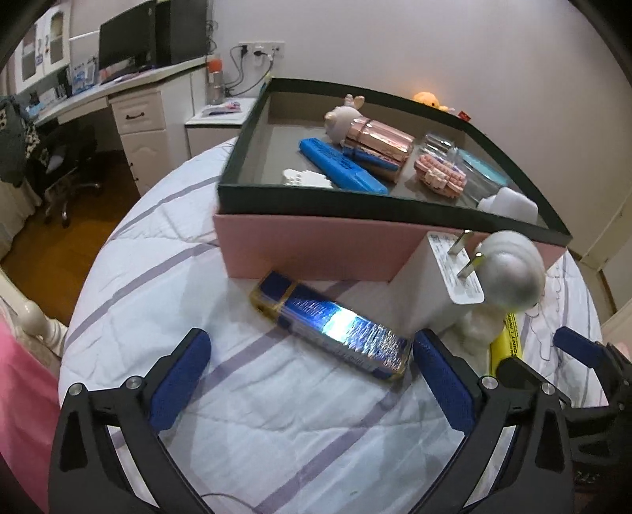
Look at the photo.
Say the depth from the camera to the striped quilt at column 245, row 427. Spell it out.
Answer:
eighty-one millimetres
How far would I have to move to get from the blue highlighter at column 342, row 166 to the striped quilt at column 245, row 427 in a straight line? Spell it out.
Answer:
one hundred seventy-eight millimetres
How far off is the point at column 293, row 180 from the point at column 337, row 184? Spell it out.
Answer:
fifty-one millimetres
